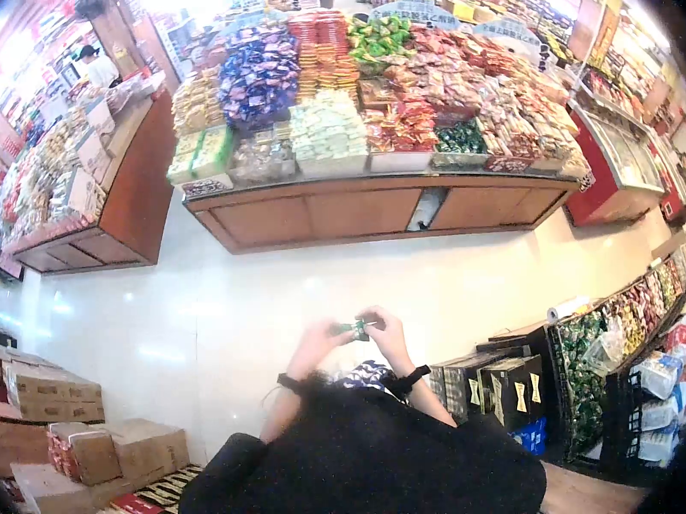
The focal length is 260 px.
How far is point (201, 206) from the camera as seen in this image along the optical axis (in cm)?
120.2

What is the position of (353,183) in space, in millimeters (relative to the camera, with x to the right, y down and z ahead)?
(51, -347, 1211)

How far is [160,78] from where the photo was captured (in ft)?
4.955

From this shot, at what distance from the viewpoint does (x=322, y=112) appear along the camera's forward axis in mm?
890

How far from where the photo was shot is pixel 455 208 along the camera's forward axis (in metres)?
1.621

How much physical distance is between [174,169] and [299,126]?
0.586 m

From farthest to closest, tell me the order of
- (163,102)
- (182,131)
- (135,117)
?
(163,102) → (135,117) → (182,131)

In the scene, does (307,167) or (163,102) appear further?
(163,102)

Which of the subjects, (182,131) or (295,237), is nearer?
(182,131)

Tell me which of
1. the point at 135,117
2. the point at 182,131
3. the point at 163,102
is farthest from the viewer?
the point at 163,102

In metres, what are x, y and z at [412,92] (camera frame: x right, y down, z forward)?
(0.320, -0.721, 0.967)

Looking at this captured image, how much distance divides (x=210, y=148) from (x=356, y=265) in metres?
1.163

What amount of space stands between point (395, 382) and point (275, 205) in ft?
3.397

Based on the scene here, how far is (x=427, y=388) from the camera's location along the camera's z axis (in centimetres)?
44.0

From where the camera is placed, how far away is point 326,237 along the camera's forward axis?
1488 mm

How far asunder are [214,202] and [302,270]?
0.706 metres

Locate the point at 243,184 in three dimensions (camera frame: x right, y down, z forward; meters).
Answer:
(-0.448, -0.330, 1.098)

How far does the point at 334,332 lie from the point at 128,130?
1982 mm

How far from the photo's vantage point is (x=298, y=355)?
481mm

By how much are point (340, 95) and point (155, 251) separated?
5.851 ft

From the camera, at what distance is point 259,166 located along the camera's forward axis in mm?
1054

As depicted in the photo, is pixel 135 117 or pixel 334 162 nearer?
pixel 334 162

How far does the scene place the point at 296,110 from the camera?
0.966 meters
